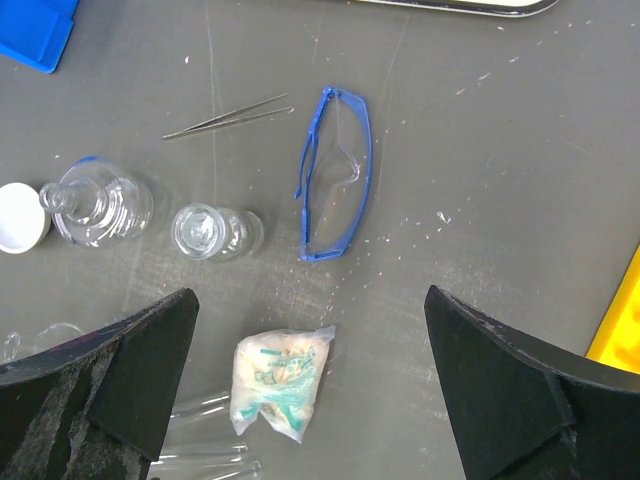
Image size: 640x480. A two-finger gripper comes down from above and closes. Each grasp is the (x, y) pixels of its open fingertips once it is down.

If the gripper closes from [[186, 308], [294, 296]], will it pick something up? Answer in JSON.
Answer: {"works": false, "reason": "misses"}

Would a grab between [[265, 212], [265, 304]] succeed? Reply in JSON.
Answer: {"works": false, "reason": "misses"}

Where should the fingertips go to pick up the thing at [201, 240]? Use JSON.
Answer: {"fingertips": [[212, 272], [219, 194]]}

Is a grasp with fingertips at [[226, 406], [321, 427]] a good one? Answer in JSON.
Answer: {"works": true}

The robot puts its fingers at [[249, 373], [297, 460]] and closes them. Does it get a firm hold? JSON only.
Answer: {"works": false, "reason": "finger_hits_object"}

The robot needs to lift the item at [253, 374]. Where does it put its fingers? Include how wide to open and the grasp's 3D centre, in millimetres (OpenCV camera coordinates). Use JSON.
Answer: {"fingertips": [[230, 362], [329, 389]], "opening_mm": 89, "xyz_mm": [-35, 114, 336]}

